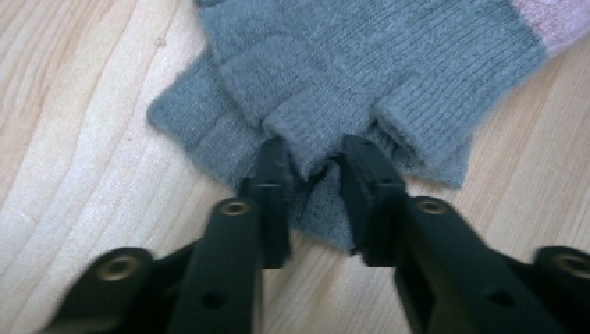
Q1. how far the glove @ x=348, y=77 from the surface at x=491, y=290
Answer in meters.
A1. 0.080 m

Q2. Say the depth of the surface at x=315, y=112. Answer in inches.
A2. 4.0 in

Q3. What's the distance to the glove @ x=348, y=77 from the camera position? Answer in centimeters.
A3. 10.9 cm

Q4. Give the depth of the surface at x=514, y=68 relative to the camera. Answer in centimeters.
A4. 10.7 cm

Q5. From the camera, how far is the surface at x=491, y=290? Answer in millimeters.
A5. 51 mm

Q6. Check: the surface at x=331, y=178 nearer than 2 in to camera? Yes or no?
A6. No

